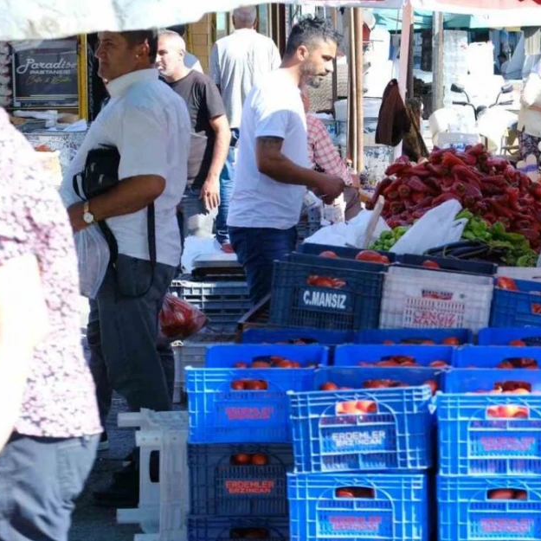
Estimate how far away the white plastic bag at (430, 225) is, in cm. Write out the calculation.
Opposite edges: (389, 249), (466, 222)
Real span ≈ 40.4 cm
Apparent span = sqrt((466 - 389)^2 + (249 - 222)^2) = 82 px
Focal length ≈ 1370 px
Distance = focal length * real span / apparent span = 1370 * 40.4 / 82 = 675.0 cm
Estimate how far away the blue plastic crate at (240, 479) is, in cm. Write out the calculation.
Opposite edges: (188, 468), (292, 468)
Real span ≈ 34.7 cm
Apparent span = 292 - 188 = 104 px
Distance = focal length * real span / apparent span = 1370 * 34.7 / 104 = 457.1 cm
